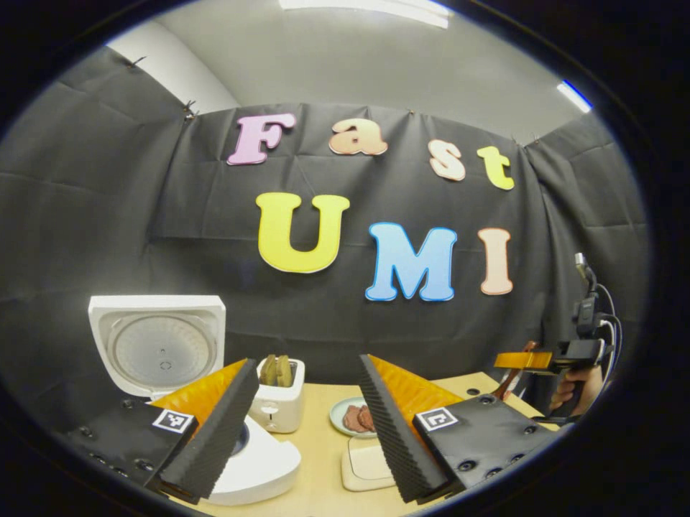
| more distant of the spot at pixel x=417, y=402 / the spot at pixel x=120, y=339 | The spot at pixel x=120, y=339 |
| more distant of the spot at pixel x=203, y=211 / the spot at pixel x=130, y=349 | The spot at pixel x=203, y=211 |
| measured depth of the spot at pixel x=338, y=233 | 851 millimetres |
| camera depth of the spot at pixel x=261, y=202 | 836 millimetres |
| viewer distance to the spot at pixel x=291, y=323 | 819 millimetres |
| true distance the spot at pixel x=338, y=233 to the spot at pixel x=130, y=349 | 760 millimetres |
